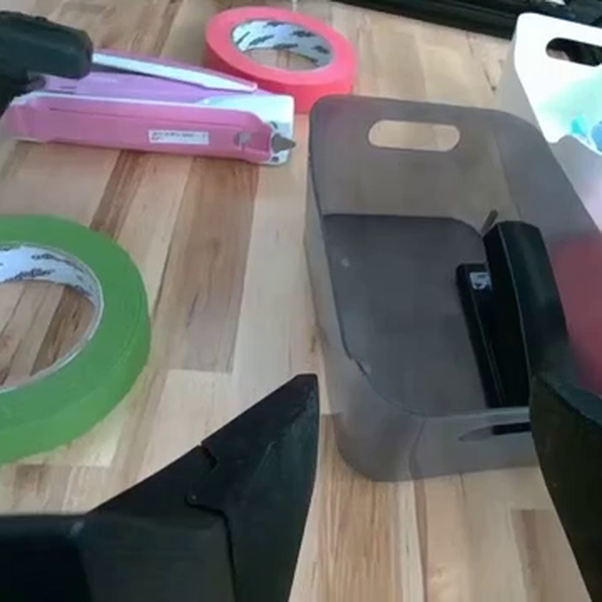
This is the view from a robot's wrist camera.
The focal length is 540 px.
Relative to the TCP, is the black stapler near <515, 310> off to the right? Yes.
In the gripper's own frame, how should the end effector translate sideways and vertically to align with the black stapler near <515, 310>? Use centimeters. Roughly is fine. Shift 6 centimeters to the right and 4 centimeters down.
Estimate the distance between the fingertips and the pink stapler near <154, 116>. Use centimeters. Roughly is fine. Around 30 centimeters to the pink stapler near <154, 116>.
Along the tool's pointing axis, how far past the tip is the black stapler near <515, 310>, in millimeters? Still 160 millimeters.
